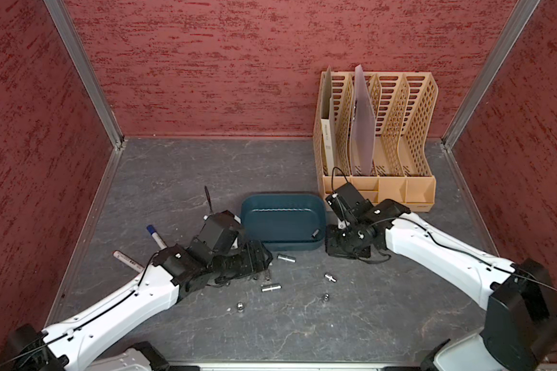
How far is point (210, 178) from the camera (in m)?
1.125
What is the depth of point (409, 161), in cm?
117.3
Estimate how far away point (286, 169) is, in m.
1.146
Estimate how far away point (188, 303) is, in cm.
87.0
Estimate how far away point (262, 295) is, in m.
0.881
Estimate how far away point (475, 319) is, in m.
0.848
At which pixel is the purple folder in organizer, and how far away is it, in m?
(361, 158), 1.171 m
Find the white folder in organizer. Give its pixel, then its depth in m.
(327, 131), 0.883 m
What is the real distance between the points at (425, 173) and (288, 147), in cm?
44.8
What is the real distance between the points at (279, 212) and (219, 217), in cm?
41.1
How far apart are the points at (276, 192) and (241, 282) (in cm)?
30.6
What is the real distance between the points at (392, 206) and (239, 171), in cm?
61.3
